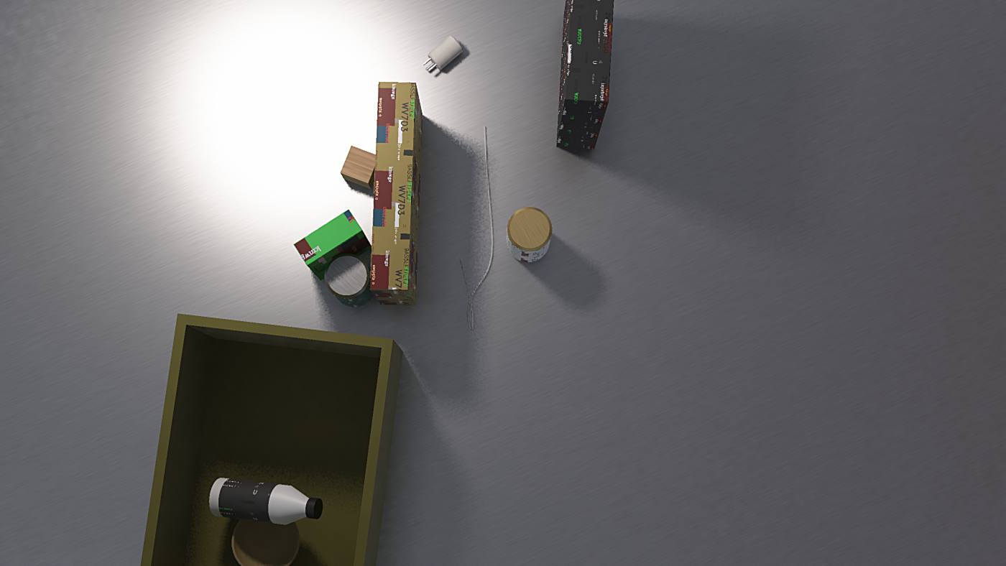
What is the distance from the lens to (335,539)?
222.0 cm

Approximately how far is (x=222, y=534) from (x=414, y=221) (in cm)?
55.3

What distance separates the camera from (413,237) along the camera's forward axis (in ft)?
7.094

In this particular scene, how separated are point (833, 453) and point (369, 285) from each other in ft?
2.442

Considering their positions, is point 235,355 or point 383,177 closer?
point 383,177

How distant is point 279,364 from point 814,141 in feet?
2.940

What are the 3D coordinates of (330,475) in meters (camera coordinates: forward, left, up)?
(2.232, 0.260, -0.290)

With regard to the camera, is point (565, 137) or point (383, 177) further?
point (565, 137)

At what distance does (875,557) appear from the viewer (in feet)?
7.291

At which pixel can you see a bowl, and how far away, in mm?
[265, 543], 2192 mm

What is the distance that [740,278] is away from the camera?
227.5 cm

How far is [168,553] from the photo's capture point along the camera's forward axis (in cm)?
210.2

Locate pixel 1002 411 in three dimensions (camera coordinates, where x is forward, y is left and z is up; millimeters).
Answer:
(2250, -760, -196)

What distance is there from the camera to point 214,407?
2.244 m

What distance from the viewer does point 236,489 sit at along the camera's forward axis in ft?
7.012

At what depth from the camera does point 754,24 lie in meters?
2.326

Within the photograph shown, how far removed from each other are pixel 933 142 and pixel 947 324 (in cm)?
28.5

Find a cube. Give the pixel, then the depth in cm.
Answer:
[359, 166], 224.8 cm
